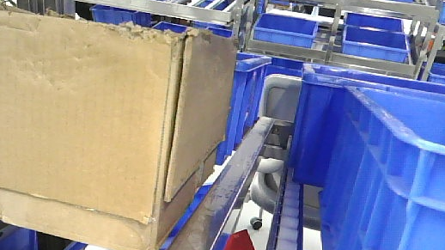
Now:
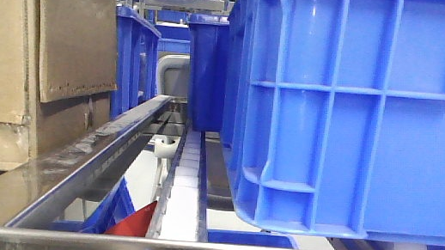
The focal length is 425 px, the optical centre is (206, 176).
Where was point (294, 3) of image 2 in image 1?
[421, 214]
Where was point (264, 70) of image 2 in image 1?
[379, 243]
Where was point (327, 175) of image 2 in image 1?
out of view
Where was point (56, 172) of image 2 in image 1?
out of view
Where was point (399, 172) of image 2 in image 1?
out of view
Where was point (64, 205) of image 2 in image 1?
out of view
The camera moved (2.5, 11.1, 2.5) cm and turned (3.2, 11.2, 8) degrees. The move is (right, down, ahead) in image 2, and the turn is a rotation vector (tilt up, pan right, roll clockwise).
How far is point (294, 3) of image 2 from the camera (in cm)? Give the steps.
Match in image 1: (421, 214)
Lens distortion: small
With the camera's turn undone = (421, 214) rotated by (-3.2, -11.2, -8) degrees = (330, 212)
Parallax in y = 212 - 3 = 209 px
Pixels from centre = 212 - 176 = 36 px
Depth = (focal length · move down - pixels from centre · move ahead) / parallax = (425 · 11.1 - 36 · 2.5) / 209 = (4717.5 - 90) / 209 = 4627.5 / 209 = 22.1 cm
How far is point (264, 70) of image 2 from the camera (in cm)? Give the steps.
Match in image 1: (379, 243)
Lens distortion: small
With the camera's turn undone = (379, 243) rotated by (-3.2, -11.2, -8) degrees = (298, 245)
Parallax in y = 245 - 70 = 175 px
Pixels from centre = 245 - 176 = 69 px
Depth = (focal length · move down - pixels from centre · move ahead) / parallax = (425 · 11.1 - 69 · 2.5) / 175 = (4717.5 - 172.5) / 175 = 4545 / 175 = 26.0 cm
